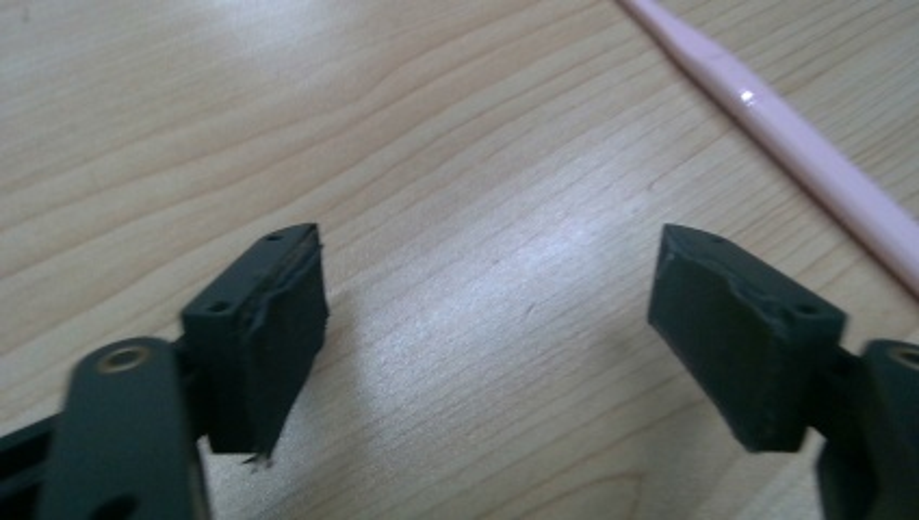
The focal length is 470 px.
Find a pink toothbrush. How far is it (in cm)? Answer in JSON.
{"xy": [883, 224], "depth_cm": 12.5}
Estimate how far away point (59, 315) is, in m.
0.112
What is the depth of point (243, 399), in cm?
6.8
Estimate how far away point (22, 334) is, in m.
0.110
